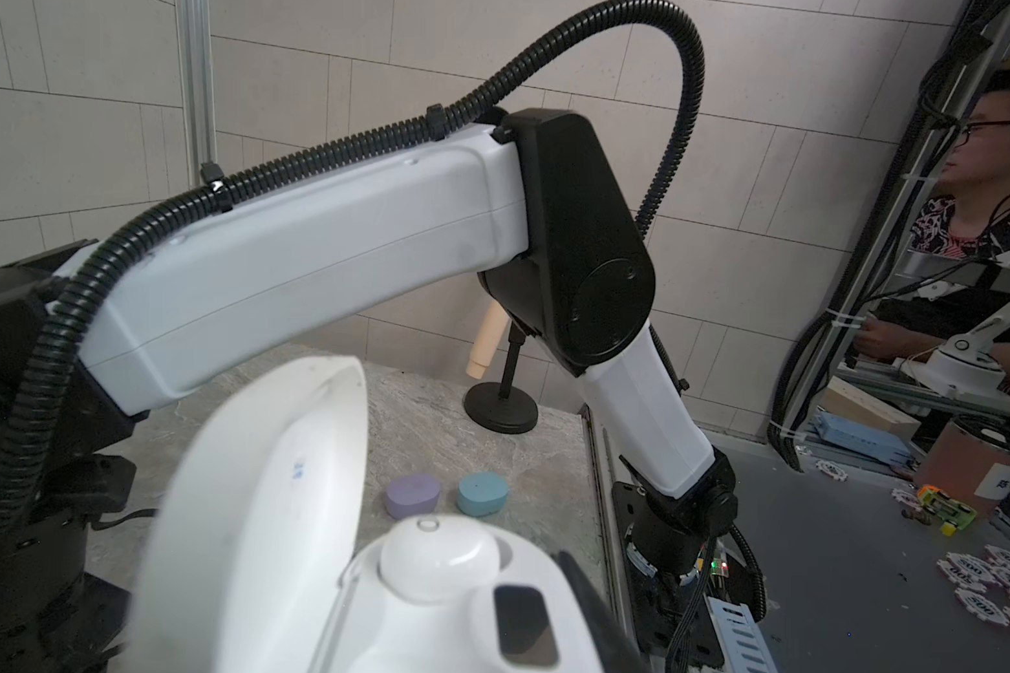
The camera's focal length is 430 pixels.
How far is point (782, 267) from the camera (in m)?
0.638
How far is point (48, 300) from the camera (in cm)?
14.2
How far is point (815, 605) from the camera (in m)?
0.444
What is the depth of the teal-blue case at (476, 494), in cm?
48.1
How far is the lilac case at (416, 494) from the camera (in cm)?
46.0
